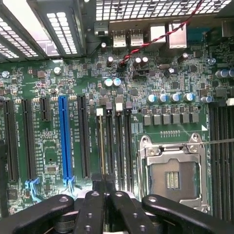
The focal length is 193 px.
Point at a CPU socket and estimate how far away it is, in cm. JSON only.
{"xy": [171, 178], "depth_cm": 21.5}
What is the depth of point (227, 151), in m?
0.214
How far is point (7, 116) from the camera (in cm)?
21.0
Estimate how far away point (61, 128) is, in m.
0.209
